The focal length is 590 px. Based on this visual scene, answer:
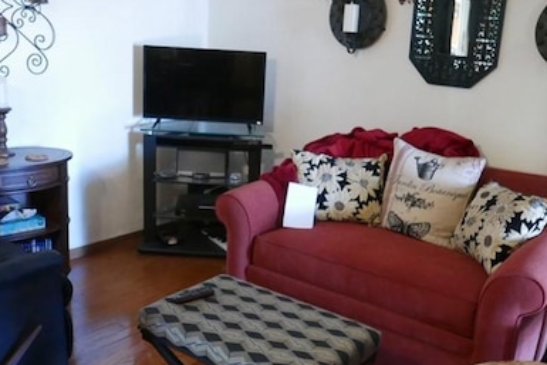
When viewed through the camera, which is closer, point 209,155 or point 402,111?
point 402,111

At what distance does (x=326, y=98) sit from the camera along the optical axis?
145 inches

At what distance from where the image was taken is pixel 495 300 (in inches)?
82.5

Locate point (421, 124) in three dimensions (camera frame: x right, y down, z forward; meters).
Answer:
(0.83, -0.33, 3.32)

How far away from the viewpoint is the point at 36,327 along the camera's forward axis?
2213 mm

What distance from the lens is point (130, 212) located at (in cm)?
397

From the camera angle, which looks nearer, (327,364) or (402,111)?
(327,364)

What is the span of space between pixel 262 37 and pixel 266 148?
29.6 inches

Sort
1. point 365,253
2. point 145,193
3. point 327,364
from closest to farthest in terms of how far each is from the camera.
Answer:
point 327,364
point 365,253
point 145,193

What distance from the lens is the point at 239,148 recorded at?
363cm

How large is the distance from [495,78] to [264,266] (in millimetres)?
1517

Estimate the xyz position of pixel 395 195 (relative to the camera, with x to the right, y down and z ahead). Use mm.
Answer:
(603, 64, 2906)

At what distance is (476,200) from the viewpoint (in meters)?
2.67

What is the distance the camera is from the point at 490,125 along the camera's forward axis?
3078mm

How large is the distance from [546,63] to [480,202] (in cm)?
80

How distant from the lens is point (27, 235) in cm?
303

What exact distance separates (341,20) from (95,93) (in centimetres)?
153

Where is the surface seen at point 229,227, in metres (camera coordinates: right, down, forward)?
(-0.21, 0.22, 2.83)

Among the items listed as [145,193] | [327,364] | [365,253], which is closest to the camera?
[327,364]

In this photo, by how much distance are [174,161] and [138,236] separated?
1.86ft

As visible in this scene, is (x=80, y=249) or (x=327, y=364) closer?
(x=327, y=364)

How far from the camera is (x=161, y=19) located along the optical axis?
3864mm

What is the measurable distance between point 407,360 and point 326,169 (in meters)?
1.07
